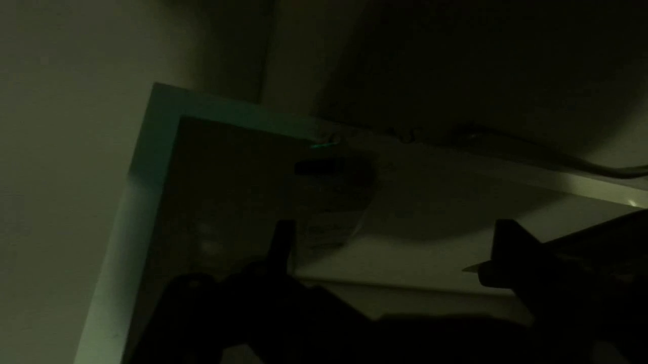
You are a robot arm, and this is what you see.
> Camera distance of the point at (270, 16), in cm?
12.1
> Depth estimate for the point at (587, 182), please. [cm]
21.5
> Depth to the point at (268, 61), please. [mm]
140
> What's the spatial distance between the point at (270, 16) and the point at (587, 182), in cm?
20.1
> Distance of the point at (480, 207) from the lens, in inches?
9.4
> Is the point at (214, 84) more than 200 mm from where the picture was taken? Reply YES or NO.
NO.
